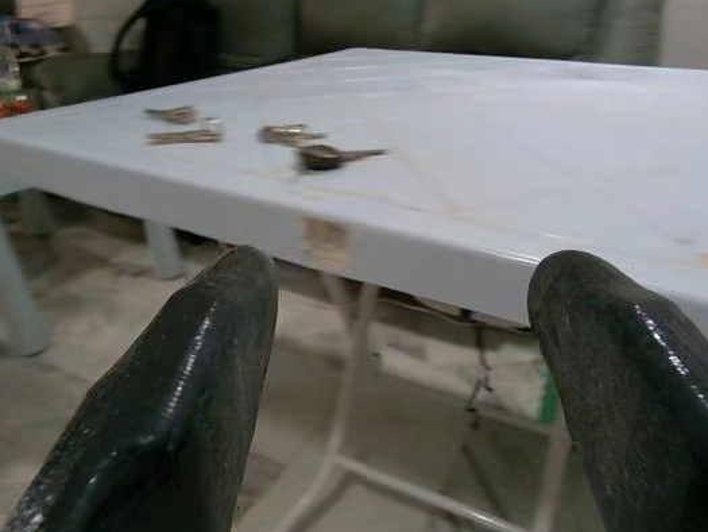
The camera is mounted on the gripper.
<question>How far into the scene is point (522,174), counting from the camera?
a: 18.0 cm b: 73.5 cm c: 8.9 cm d: 36.4 cm</question>
<answer>d</answer>
<question>how far away is point (536,327) from the camera in this shot
a: 40.2 cm b: 25.6 cm c: 16.2 cm d: 10.3 cm</question>
<answer>d</answer>
<question>Need to know the nearer one: point (464,218) or point (246,150).
a: point (464,218) b: point (246,150)</question>
<answer>a</answer>
<question>What depth would a depth sensor at the camera report for point (332,438)?
a: 86.9 cm b: 55.3 cm</question>
<answer>a</answer>
<question>What is the distance between the camera and point (302,458)?
a: 1093.3 cm b: 502.2 cm c: 105.9 cm d: 230.6 cm</question>
<answer>c</answer>
<question>dist point (194,172) to point (536,327)?
a: 48.1 cm b: 20.4 cm c: 74.0 cm d: 31.3 cm</question>
<answer>d</answer>
